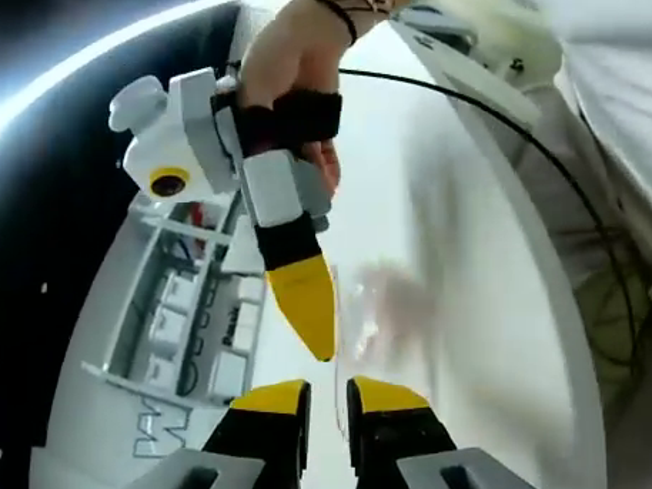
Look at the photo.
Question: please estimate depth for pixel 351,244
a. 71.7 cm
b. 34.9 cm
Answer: b.

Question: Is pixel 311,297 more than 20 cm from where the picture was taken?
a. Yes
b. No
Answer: b.

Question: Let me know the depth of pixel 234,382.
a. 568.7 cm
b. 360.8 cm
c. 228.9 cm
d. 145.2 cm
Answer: c.

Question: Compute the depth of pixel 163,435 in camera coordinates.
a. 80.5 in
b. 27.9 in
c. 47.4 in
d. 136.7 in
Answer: a.

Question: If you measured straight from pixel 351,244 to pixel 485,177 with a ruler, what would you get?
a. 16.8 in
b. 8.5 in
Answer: b.

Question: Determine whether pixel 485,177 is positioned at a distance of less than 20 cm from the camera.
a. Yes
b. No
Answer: a.

